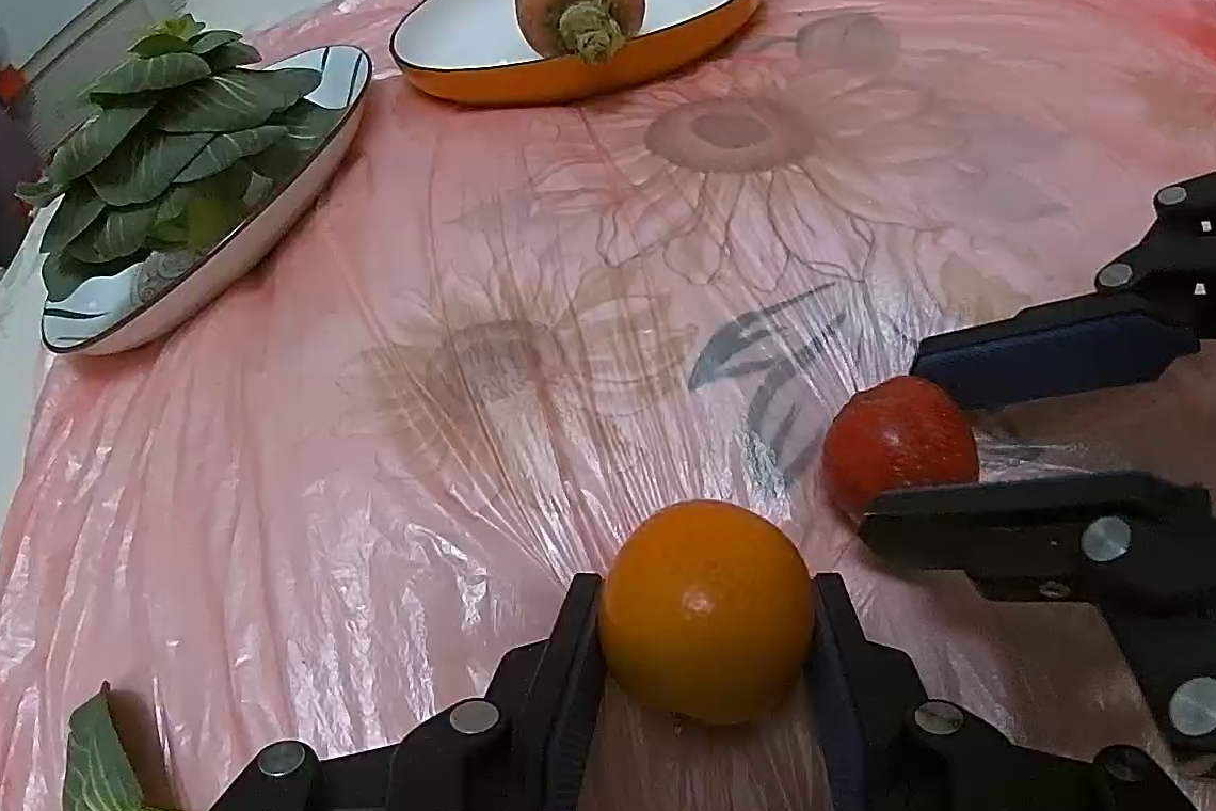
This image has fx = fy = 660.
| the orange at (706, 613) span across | 35 mm |
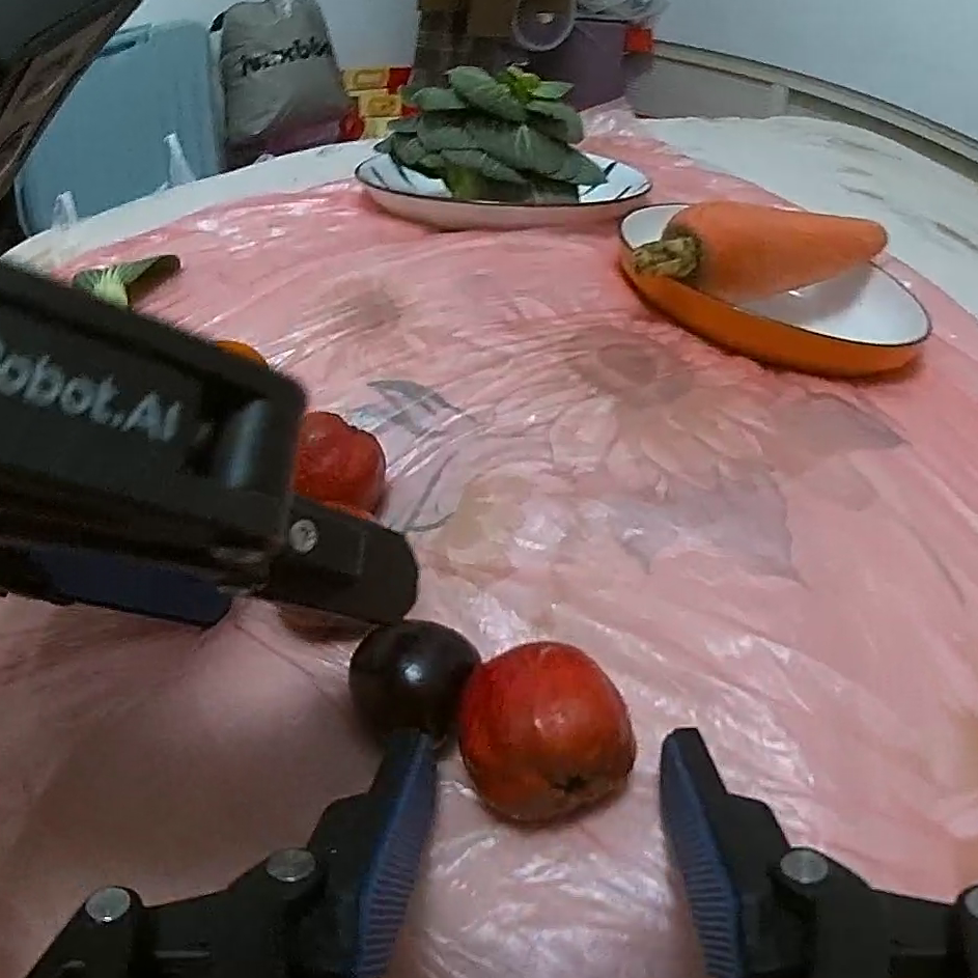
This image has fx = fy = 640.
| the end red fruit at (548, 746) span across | 32 mm |
